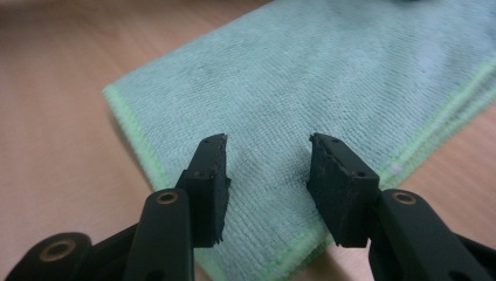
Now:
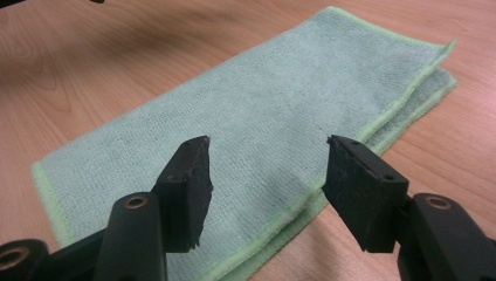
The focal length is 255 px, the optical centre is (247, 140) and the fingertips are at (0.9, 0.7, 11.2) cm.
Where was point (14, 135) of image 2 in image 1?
[58, 57]
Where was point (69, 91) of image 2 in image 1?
[114, 14]
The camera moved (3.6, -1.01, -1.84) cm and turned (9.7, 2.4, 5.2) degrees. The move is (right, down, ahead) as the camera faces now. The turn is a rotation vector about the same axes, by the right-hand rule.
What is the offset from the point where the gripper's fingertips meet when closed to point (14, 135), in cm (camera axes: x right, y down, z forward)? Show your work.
Same point in image 1: (58, 57)
Lens distortion: small
With the camera's turn undone = (58, 57) rotated by (-9.7, -2.4, -5.2) degrees = (43, 118)
Parallax in x = 43 − 14 = 29 px
Pixels from centre = 43 − 247 = -204 px
Depth = (focal length × move right − pixels from centre × move ahead) ÷ parallax = (255 × 3.6 − (-204) × (-1.84)) ÷ 29 = (918 − 375.36) ÷ 29 = 542.64 ÷ 29 = 18.7 cm
Right of the camera = (x − centre x) × depth ÷ focal length = (14 − 247) × 18.7 ÷ 255 = -17.1 cm
Down from the camera = (y − centre y) × depth ÷ focal length = (135 − 140) × 18.7 ÷ 255 = -0.4 cm
From the fingertips = (right, down, depth) − fingertips = (-17.1, -0.4, 18.7) − (0.9, 0.7, 11.2) = (-18.0, -1.1, 7.5) cm
If I closed now, would that point be between the fingertips? no
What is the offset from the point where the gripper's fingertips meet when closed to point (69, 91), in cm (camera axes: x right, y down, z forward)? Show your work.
Same point in image 1: (114, 14)
Lens distortion: small
With the camera's turn undone = (114, 14) rotated by (-9.7, -2.4, -5.2) degrees = (100, 74)
Parallax in x = 100 − 69 = 31 px
Pixels from centre = 100 − 247 = -147 px
Depth = (focal length × move right − pixels from centre × move ahead) ÷ parallax = (255 × 3.6 − (-147) × (-1.84)) ÷ 31 = (918 − 270.48) ÷ 31 = 647.52 ÷ 31 = 20.9 cm
Right of the camera = (x − centre x) × depth ÷ focal length = (69 − 247) × 20.9 ÷ 255 = -14.6 cm
Down from the camera = (y − centre y) × depth ÷ focal length = (91 − 140) × 20.9 ÷ 255 = -4.0 cm
From the fingertips = (right, down, depth) − fingertips = (-14.6, -4.0, 20.9) − (0.9, 0.7, 11.2) = (-15.5, -4.7, 9.7) cm
If I closed now, would that point be between the fingertips? no
